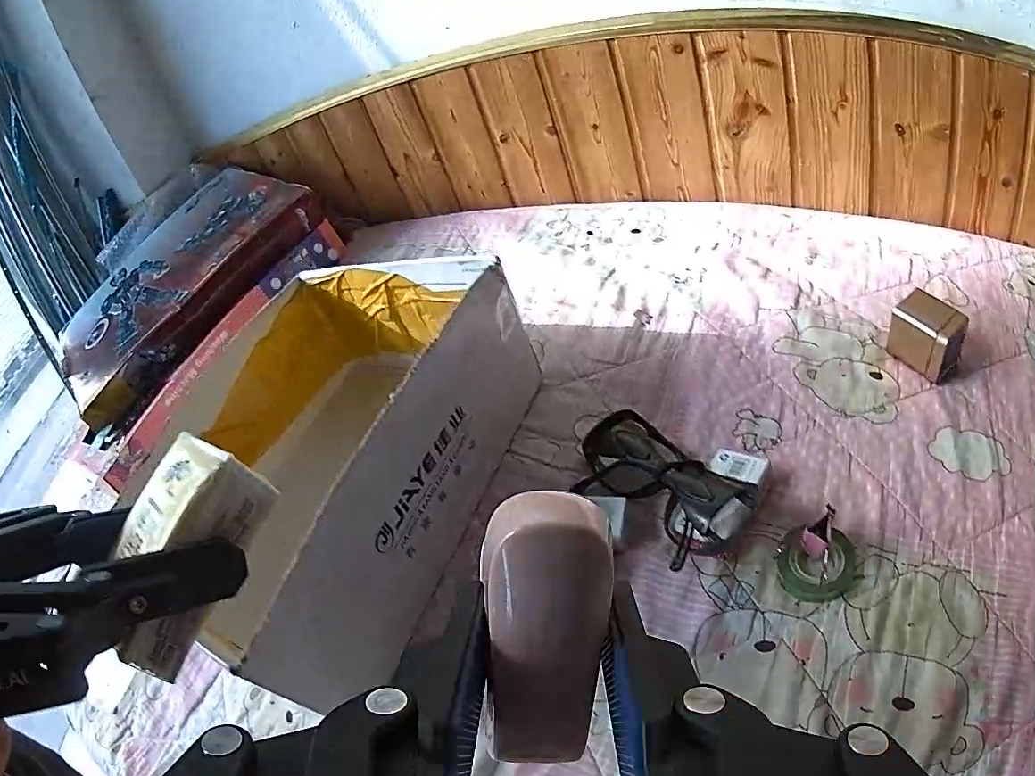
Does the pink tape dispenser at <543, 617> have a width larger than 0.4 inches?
yep

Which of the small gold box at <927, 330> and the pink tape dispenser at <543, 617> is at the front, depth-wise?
the pink tape dispenser

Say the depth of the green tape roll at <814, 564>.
approx. 11.2 inches

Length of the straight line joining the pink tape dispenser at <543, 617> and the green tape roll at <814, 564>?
approx. 9.6 inches

